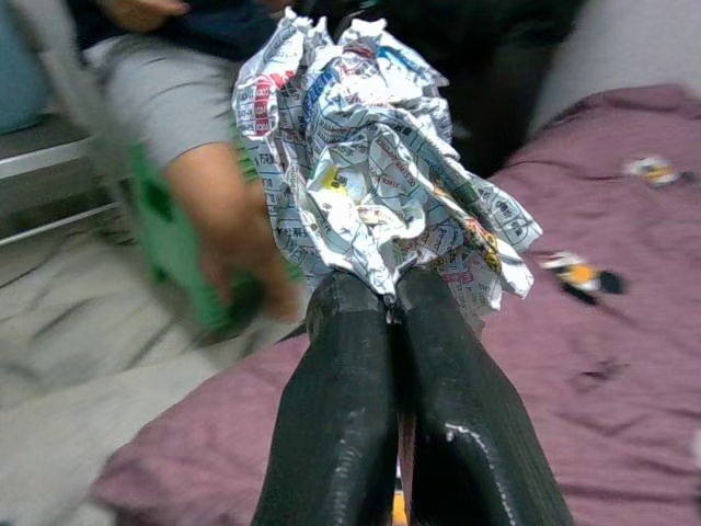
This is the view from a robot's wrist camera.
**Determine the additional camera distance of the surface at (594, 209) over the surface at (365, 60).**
27.3 inches.

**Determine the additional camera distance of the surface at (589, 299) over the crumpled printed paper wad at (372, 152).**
19.8 inches.

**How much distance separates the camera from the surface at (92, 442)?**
34.3 inches.

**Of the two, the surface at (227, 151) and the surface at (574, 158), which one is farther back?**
The surface at (574, 158).

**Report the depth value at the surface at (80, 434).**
34.6 inches.

